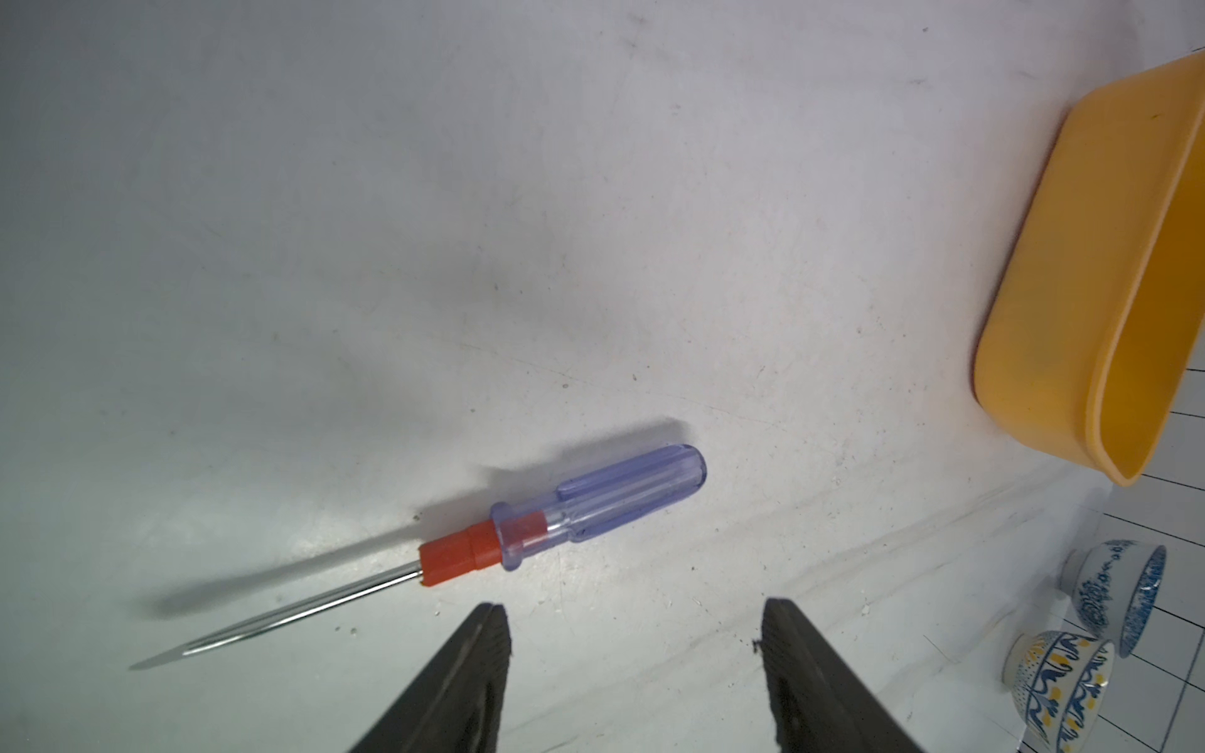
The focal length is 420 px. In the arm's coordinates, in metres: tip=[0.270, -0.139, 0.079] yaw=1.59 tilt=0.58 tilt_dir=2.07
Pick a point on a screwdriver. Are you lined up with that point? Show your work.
Screwdriver: at (450, 554)
Spot straight below the gripper: (537, 508)
Offset right in the picture ≈ -0.028 m
Offset up in the picture ≈ -0.006 m
Picture right, in the arm's axes = (cos(yaw), sin(yaw)) = (cos(1.59), sin(1.59)) = (-0.019, 1.000)
Picture up, in the arm's axes = (-sin(yaw), cos(yaw)) = (-1.000, -0.019)
Move = offset right · picture right + offset up · picture up = -0.028 · (-0.019, 1.000) + (-0.006) · (-1.000, -0.019) = (0.007, -0.028) m
Target = tip + move = (0.270, -0.139) + (0.007, -0.028) = (0.277, -0.167) m
Length of the move = √(0.007² + (-0.028)²) = 0.029 m
Lined up (within 0.02 m)? 0.029 ≥ 0.02, so no
